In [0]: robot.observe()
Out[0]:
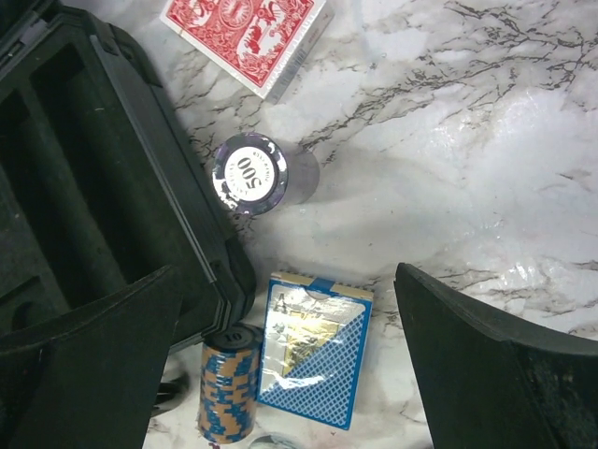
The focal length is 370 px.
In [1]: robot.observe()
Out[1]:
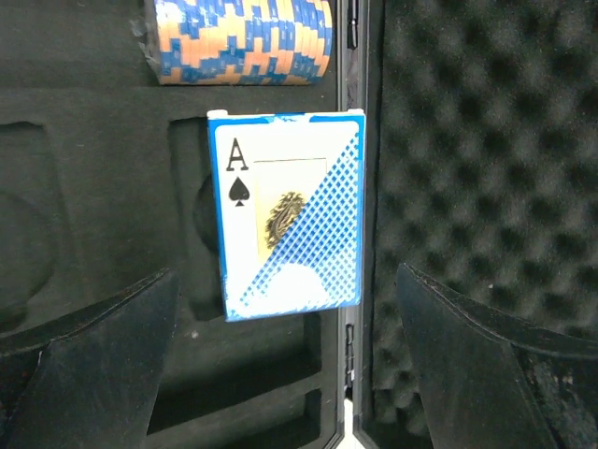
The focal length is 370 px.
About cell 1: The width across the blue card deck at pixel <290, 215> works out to 65 millimetres.
